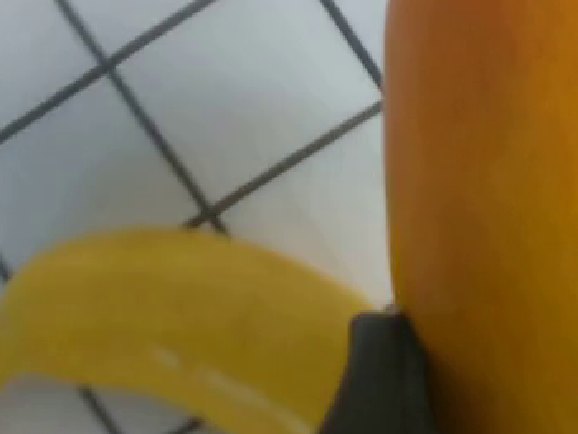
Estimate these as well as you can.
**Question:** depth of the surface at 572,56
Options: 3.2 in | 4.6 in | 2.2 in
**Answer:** 3.2 in

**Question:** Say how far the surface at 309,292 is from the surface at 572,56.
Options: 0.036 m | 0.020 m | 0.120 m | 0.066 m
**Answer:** 0.120 m

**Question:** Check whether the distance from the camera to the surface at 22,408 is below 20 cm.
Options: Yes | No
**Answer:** No

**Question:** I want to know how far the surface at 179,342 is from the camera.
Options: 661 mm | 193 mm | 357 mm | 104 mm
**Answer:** 193 mm

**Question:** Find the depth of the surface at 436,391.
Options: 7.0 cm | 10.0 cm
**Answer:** 10.0 cm

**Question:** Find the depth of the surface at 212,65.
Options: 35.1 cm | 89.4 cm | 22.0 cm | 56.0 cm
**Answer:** 22.0 cm

